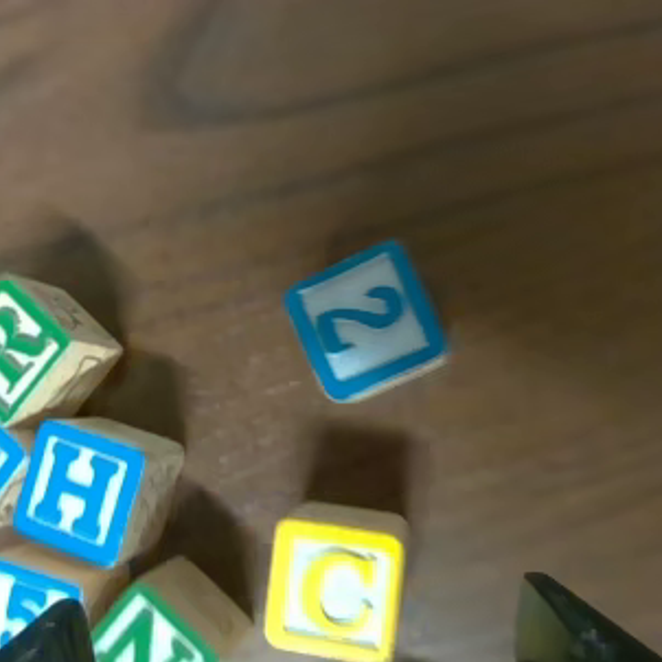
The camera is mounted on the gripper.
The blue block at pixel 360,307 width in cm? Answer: approx. 3.0 cm
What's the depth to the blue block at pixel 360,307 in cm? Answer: approx. 16.4 cm
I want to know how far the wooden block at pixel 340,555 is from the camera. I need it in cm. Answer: approx. 16.4 cm
